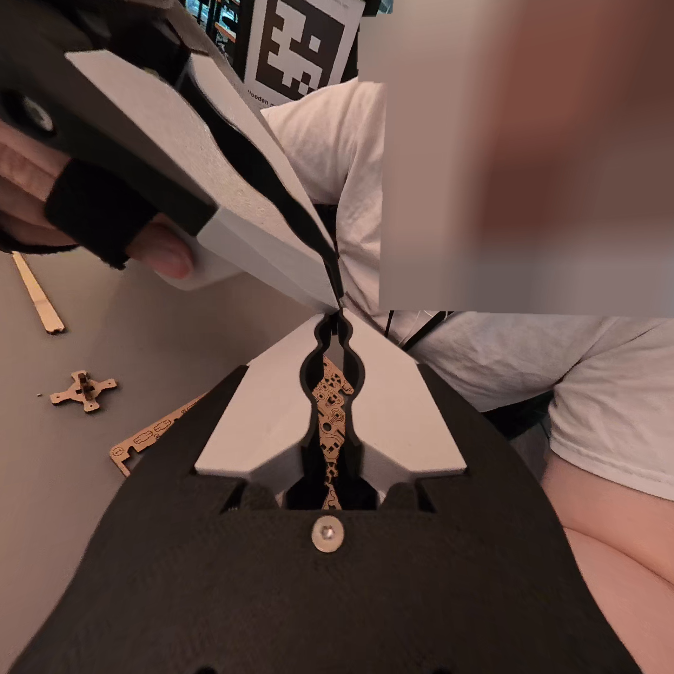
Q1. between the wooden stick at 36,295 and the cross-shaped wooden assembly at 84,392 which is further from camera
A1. the wooden stick

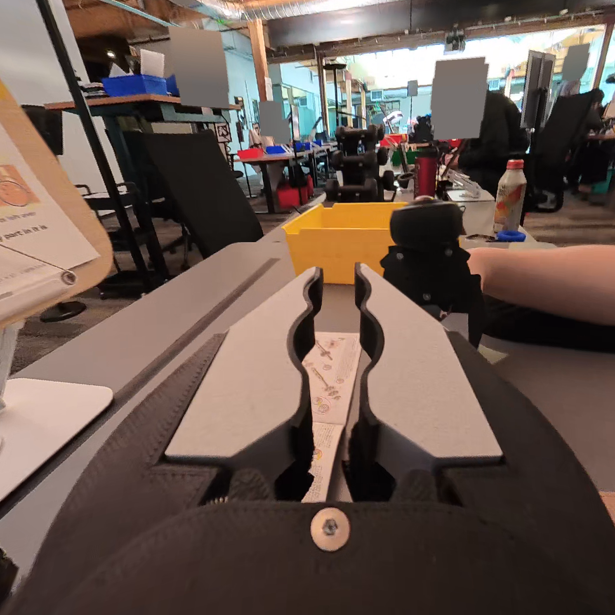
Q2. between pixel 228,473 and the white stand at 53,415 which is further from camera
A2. the white stand at 53,415

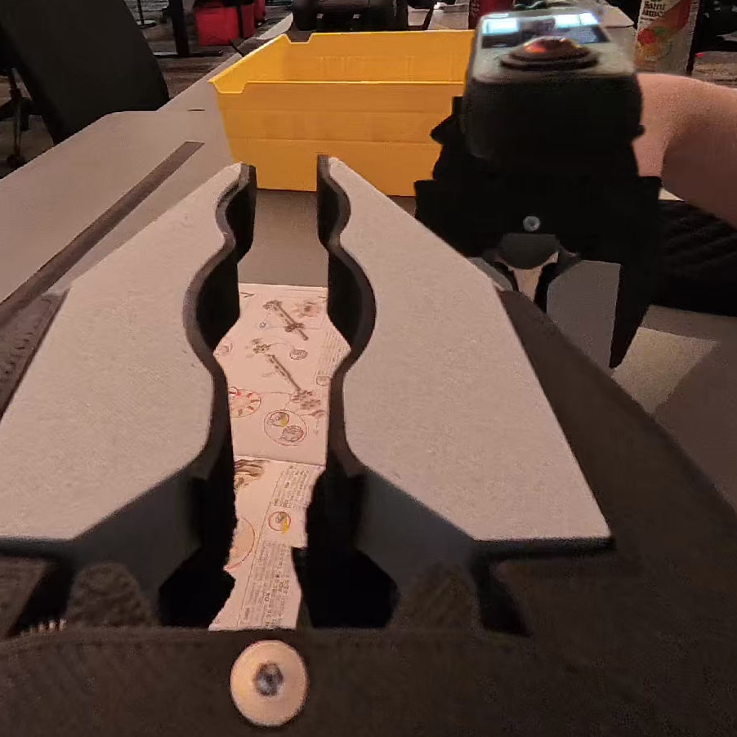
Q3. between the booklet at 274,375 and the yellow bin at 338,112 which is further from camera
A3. the yellow bin

